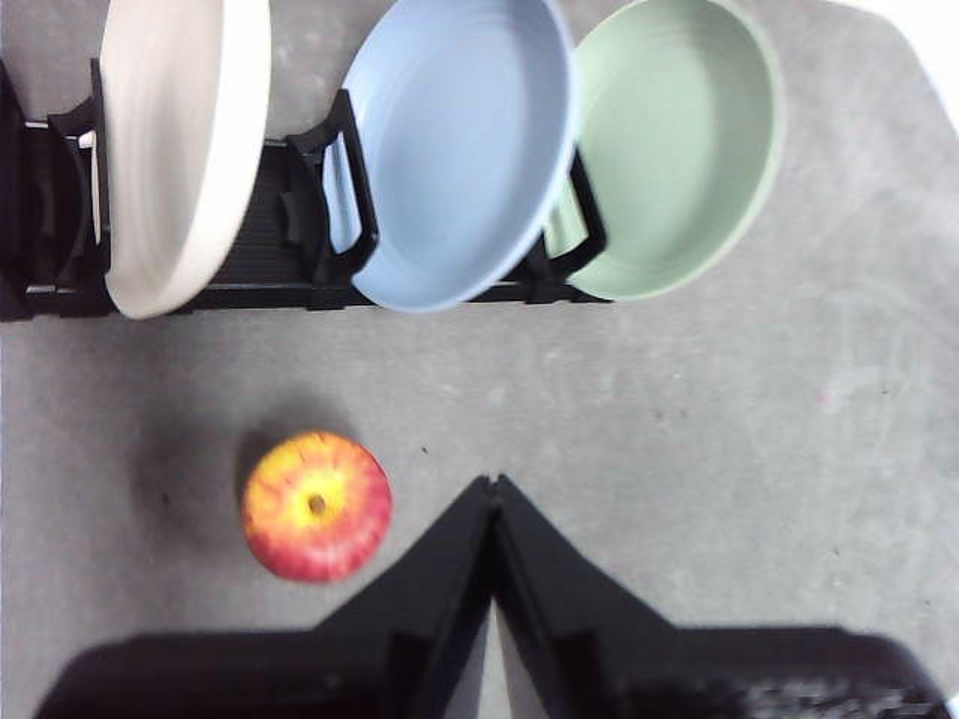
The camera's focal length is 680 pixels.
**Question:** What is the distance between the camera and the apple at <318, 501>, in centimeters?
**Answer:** 32.5

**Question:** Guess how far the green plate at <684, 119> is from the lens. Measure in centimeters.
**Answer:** 45.1

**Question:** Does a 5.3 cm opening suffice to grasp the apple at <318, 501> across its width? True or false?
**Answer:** False.

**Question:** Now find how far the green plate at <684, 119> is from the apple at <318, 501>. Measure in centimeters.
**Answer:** 33.4

